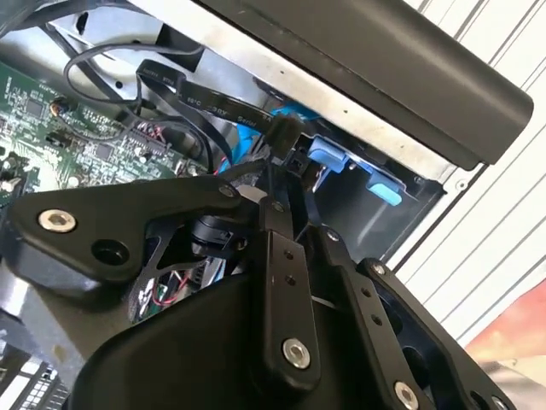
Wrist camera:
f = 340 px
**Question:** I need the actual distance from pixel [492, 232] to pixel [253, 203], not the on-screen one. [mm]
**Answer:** 328 mm

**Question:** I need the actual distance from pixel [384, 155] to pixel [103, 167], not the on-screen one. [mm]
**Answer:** 241 mm

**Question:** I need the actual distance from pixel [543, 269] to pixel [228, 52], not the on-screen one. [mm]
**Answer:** 428 mm

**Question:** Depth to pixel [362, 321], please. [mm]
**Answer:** 82 mm

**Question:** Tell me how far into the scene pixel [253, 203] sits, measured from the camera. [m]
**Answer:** 0.119 m

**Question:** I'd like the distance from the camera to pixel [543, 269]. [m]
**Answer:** 0.373 m

